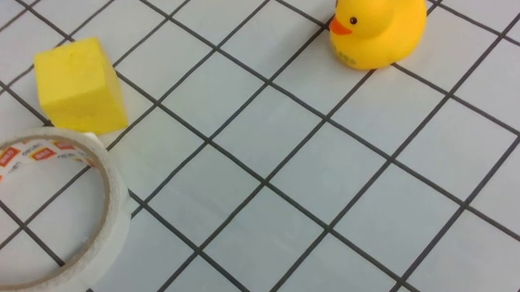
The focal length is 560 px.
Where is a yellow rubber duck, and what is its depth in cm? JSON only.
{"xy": [380, 20], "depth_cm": 27.0}
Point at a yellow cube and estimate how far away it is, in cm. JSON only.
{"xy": [78, 85], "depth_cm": 27.3}
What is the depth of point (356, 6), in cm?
26.5
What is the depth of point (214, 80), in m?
0.31
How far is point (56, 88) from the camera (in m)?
0.27
